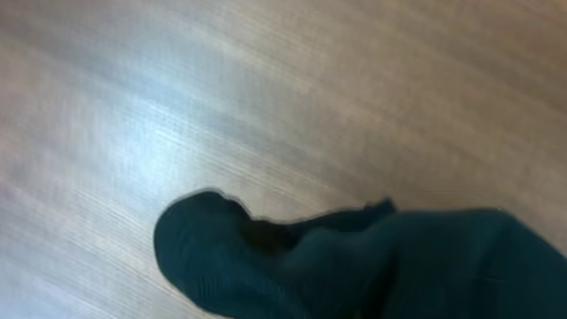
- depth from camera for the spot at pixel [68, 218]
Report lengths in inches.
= 14.0
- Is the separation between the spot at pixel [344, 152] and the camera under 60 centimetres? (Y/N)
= Y
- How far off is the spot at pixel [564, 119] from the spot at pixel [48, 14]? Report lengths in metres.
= 0.428
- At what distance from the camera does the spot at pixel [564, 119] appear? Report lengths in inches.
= 13.8
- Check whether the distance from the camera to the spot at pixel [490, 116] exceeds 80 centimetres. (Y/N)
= N
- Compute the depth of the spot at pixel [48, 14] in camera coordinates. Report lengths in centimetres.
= 37.7
